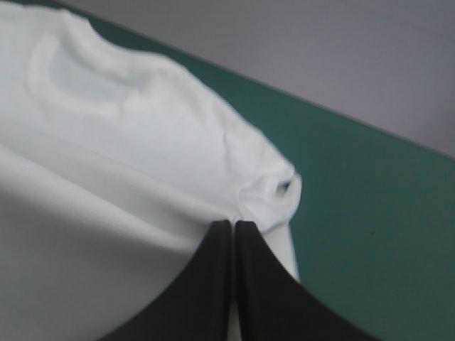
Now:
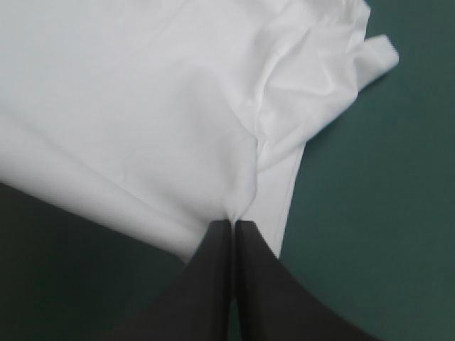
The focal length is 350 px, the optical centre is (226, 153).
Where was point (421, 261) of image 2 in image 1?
out of view
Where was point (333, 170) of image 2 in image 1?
out of view
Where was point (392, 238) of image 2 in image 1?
out of view
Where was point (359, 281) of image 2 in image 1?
out of view
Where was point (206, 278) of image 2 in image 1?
on the gripper
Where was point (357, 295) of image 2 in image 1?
out of view
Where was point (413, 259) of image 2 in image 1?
out of view
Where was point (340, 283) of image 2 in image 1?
out of view
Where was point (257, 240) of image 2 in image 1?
on the gripper
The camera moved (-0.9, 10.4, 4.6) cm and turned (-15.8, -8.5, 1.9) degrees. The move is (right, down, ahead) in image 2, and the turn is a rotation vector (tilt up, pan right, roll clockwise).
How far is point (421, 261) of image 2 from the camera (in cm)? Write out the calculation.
In image 1: out of view, so can't triangulate
Depth by eye ≈ 24.5 cm
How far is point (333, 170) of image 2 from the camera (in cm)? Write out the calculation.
In image 1: out of view, so can't triangulate
Depth by eye ≈ 26.7 cm
